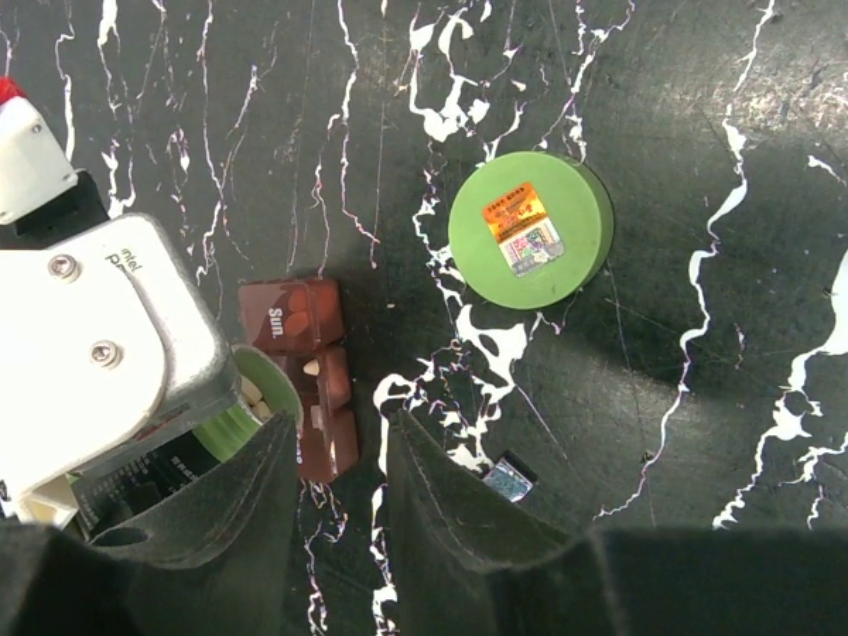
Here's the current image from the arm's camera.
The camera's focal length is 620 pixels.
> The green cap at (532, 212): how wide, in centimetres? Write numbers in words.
Five centimetres.
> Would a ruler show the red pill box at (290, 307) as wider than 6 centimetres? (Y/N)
N.
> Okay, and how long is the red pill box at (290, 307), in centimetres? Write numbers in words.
Four centimetres.
